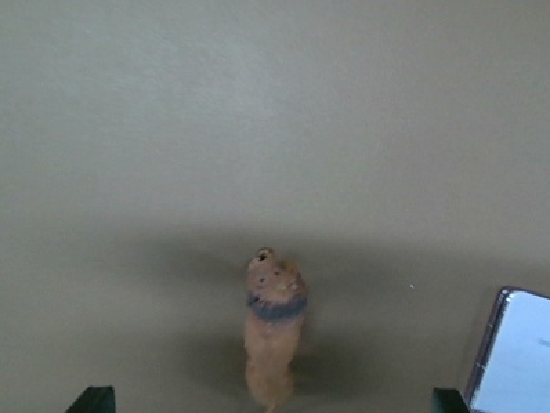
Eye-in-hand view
nearer the camera, point (366, 212) or the lion statue at (272, 337): the lion statue at (272, 337)
depth at point (241, 305): 34.5 cm
sensor-to-point (17, 166) distance: 32.9 cm
